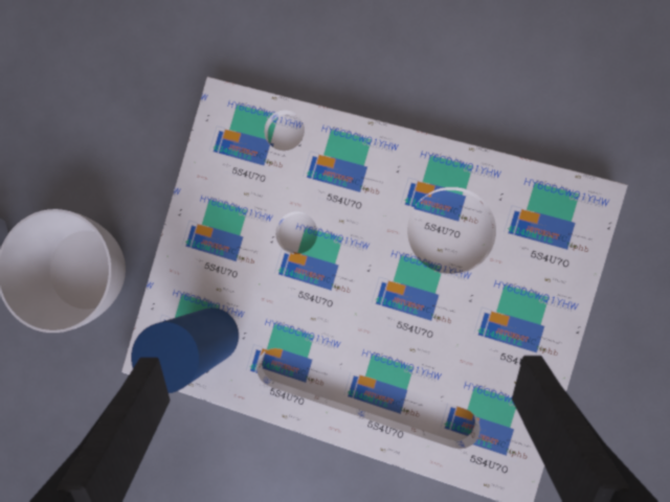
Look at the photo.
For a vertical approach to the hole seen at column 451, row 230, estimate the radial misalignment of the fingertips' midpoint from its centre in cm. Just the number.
7.0
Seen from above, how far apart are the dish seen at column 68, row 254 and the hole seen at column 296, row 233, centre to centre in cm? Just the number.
12.4
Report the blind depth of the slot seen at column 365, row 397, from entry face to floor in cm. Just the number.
0.9
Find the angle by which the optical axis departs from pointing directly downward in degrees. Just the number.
6
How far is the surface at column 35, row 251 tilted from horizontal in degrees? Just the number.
66
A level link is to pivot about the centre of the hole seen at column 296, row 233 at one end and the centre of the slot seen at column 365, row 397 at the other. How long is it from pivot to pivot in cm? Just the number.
9.0
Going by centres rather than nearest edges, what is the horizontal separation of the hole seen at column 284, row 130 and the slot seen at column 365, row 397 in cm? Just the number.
14.2
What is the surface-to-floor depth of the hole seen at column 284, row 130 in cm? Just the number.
0.5
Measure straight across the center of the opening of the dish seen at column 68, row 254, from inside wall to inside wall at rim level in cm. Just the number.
6.0
